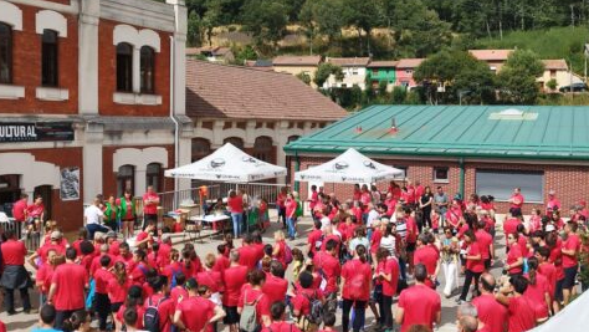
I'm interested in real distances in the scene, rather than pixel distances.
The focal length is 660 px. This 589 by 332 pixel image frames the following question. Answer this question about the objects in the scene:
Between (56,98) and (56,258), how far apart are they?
992 centimetres

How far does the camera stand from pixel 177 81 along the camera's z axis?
76.0 ft

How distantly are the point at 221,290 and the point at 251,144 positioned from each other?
18527 millimetres

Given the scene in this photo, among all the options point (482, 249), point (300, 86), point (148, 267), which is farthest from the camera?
point (300, 86)

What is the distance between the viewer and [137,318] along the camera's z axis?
7506mm

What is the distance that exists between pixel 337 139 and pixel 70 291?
58.6ft

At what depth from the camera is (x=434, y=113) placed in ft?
97.9

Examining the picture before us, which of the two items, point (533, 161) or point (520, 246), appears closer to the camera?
point (520, 246)

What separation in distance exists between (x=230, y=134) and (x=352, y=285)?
17.2 meters

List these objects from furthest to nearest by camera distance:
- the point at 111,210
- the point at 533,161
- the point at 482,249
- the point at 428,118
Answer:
1. the point at 428,118
2. the point at 533,161
3. the point at 111,210
4. the point at 482,249

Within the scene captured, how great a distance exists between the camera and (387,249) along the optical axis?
11.0 m

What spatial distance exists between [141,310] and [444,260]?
7.65 metres

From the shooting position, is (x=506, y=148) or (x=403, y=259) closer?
(x=403, y=259)

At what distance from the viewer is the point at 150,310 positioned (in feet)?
26.0

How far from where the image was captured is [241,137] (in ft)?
90.3

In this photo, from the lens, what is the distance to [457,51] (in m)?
76.9

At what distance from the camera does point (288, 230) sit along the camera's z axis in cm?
1967

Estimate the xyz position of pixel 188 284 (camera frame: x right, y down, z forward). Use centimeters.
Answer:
(-130, 145, 821)

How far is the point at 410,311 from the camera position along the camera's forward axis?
818 cm

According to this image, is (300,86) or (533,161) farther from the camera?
(300,86)

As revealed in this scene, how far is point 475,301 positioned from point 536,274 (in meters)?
2.14

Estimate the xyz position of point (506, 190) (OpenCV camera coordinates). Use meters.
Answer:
(7.74, 0.91, 23.65)

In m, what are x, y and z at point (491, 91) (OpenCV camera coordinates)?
(21.01, -7.94, 68.88)
